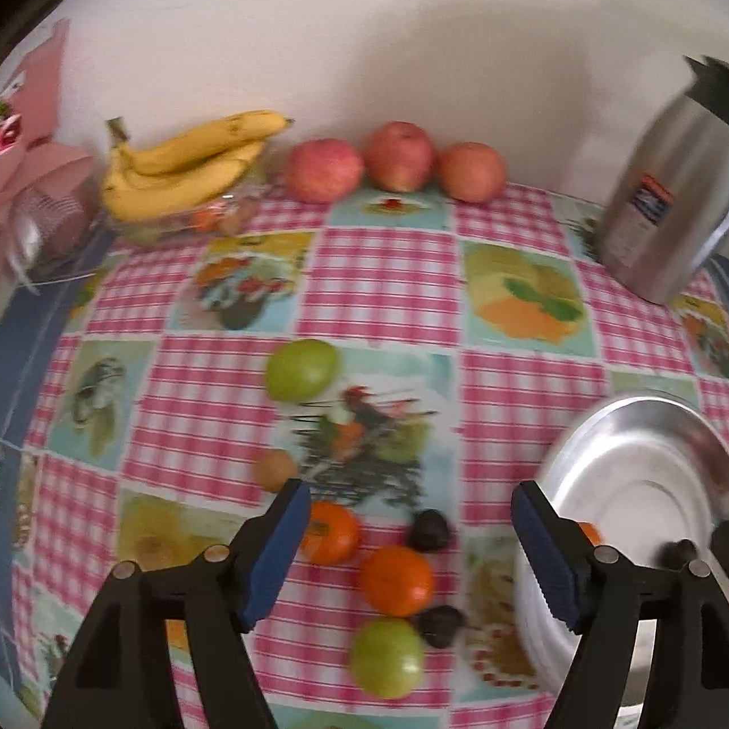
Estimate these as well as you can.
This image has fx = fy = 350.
the green fruit at (302, 369) camera distance: 8 in
the green fruit at (302, 369) width, estimated: 2 in
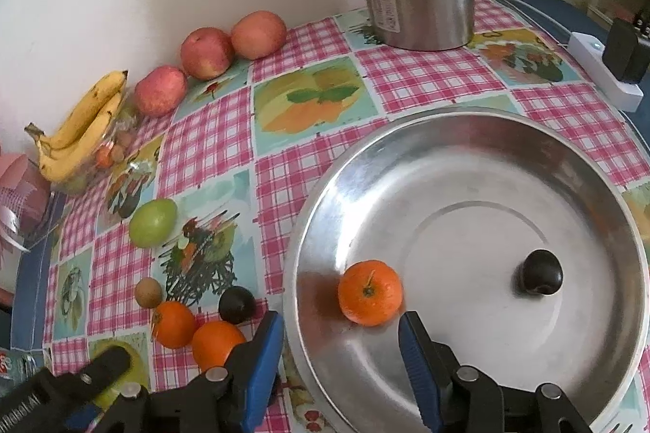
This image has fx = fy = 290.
the orange at (369, 291) camera distance: 6 in
